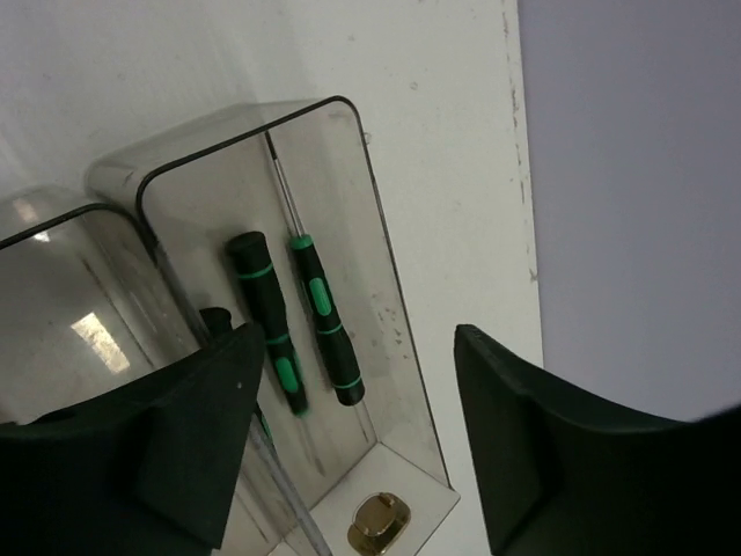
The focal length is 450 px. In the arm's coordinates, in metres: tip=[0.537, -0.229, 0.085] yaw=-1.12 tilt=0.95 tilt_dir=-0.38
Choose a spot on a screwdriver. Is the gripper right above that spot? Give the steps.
Screwdriver: pixel (248, 254)
Spot straight below the gripper: (254, 293)
Offset right in the image ≈ -0.002 m
Offset up in the image ≈ 0.018 m
Image right, in the arm's axes = (cos(yaw), sin(yaw)) = (cos(-1.12), sin(-1.12)) = (0.436, -0.900)
Image up, in the arm's axes = (-sin(yaw), cos(yaw)) = (0.900, 0.436)
Move = offset right × image right + offset up × image up = -0.002 × (0.436, -0.900) + 0.018 × (0.900, 0.436) = (0.015, 0.010) m
Target = tip + move = (0.537, -0.229) + (0.015, 0.010) = (0.552, -0.219) m
Distance to move = √(0.015² + 0.010²) = 0.018 m
Lined up (within 0.02 m)? 0.018 < 0.02, so yes
